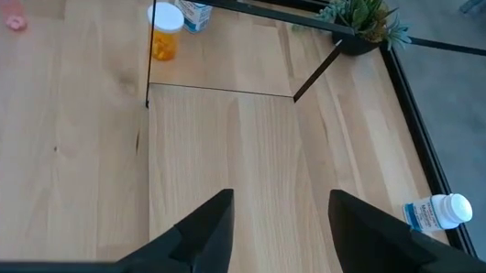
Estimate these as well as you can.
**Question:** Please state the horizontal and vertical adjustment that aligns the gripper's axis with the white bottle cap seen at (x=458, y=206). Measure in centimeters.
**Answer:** It's 27.7 centimeters to the right and 15.3 centimeters down.

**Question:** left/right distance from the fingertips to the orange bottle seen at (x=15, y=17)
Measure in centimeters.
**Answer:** Looks like 30.2 centimeters to the left.

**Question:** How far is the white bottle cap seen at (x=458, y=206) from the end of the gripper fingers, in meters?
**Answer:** roughly 0.414 meters

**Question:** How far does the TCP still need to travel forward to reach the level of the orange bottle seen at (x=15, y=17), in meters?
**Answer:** About 0.304 meters along the axis.

